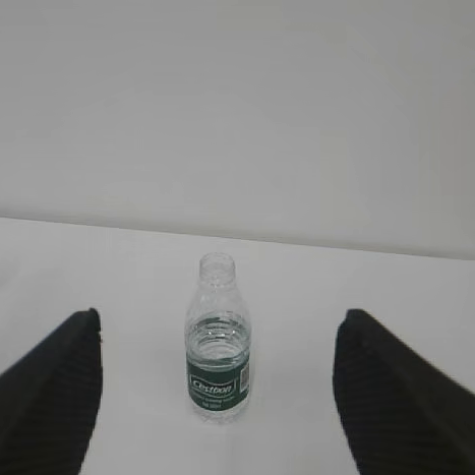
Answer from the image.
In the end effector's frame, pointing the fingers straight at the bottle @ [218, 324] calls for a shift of 0.007 m to the right and 0.182 m down.
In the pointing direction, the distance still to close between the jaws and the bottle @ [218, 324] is 0.255 m.
